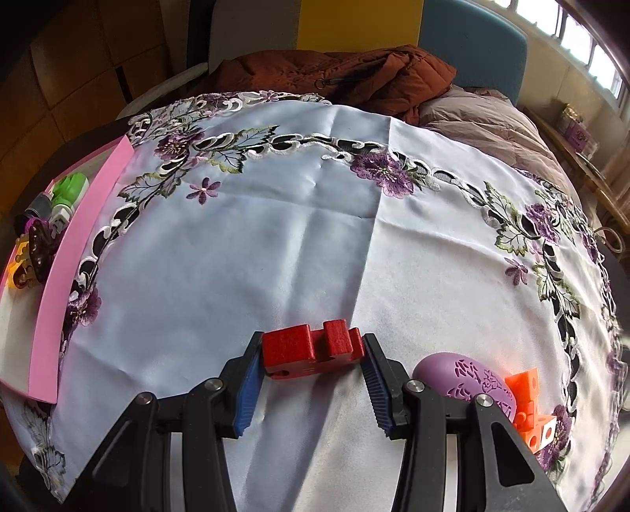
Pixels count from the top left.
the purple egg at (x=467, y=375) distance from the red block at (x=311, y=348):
79 mm
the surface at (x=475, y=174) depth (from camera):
209 mm
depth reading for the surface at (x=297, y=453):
96 mm
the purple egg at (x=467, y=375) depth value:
94 mm
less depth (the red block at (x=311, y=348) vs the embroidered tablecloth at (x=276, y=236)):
the red block
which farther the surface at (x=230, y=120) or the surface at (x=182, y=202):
the surface at (x=230, y=120)
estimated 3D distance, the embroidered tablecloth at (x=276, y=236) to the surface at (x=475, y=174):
229 mm
